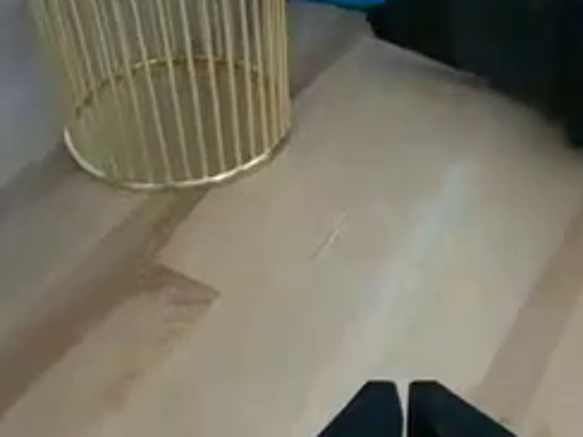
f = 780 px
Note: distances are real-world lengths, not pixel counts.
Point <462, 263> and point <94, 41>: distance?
about 5.1 inches
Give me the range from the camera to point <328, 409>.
about 7.5 inches
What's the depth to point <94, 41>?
about 9.7 inches
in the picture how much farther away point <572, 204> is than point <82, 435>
about 2.3 inches
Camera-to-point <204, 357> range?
about 8.1 inches
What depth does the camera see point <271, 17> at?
about 9.7 inches
